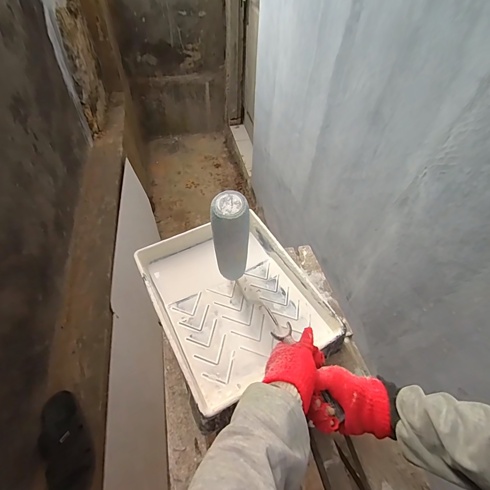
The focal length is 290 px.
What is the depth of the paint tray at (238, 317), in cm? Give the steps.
Opposite edges: (146, 246), (217, 429)
Actual size ≈ 39.3 cm
Apparent size = √((217 − 146)² + (429 − 246)²) = 196 px
Distance from the camera = focal length × actual size / apparent size = 290 × 39.3 / 196 = 58.1 cm
